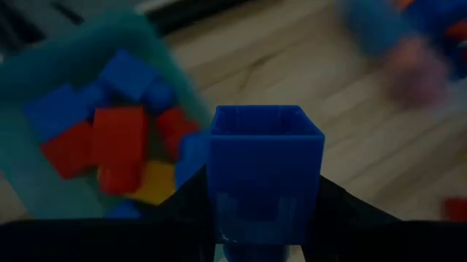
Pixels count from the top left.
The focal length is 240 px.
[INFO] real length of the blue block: 5 cm
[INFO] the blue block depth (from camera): 7 cm
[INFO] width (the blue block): 3 cm
